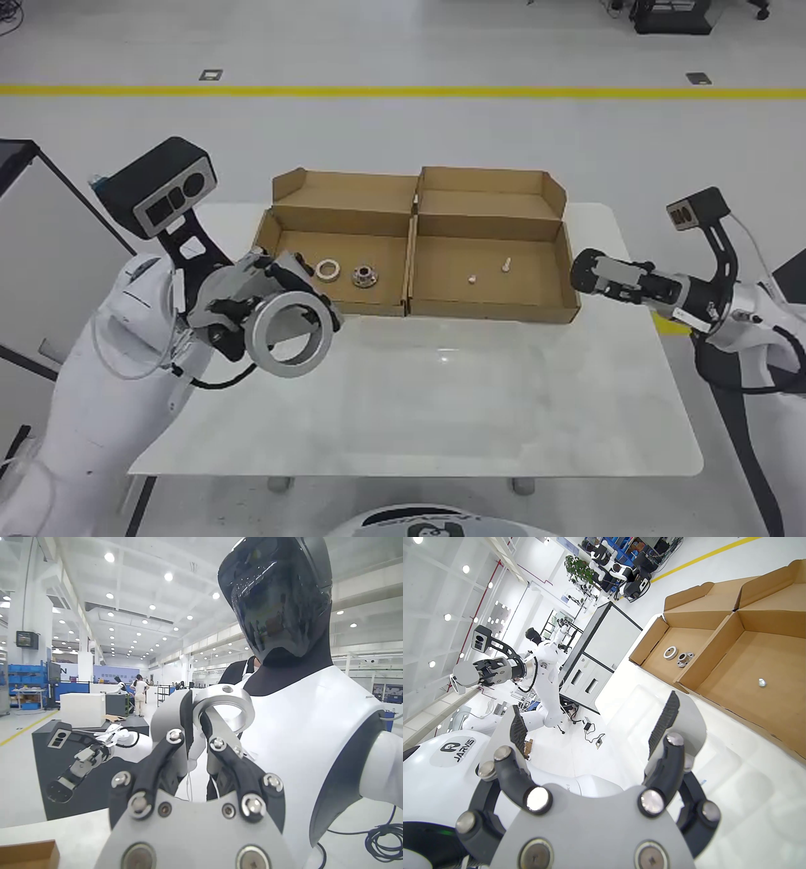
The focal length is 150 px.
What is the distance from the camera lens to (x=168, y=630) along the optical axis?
762.4 cm

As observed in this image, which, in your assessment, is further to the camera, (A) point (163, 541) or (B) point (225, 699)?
(A) point (163, 541)

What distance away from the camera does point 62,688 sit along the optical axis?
17.764 feet

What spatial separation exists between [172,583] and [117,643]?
4.168 metres

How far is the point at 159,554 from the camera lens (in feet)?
13.141

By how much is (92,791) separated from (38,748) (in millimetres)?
480

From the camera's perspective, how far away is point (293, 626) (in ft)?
0.791

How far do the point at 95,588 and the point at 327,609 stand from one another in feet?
24.409

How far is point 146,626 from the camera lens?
292.25 inches

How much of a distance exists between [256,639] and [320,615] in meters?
0.105

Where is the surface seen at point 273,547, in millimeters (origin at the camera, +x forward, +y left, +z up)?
(188, -107, 219)

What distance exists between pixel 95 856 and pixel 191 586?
6.567 meters

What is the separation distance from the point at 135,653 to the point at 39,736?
311.59 inches

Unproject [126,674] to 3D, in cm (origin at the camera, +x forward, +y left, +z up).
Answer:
(719.3, 341.3, 143.8)

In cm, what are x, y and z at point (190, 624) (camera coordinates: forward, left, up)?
(726.1, 26.6, 394.2)

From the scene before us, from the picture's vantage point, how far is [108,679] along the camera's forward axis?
22.023 feet

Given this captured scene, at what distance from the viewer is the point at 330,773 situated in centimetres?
17.3

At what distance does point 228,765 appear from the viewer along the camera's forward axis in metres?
0.078

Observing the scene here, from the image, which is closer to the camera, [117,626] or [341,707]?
[341,707]

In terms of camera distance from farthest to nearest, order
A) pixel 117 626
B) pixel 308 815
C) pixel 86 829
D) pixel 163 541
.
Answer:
pixel 117 626 > pixel 163 541 > pixel 86 829 > pixel 308 815

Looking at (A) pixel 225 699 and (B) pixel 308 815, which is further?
(B) pixel 308 815

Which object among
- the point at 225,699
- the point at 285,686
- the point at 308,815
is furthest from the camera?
the point at 285,686

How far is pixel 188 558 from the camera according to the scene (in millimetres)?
4103
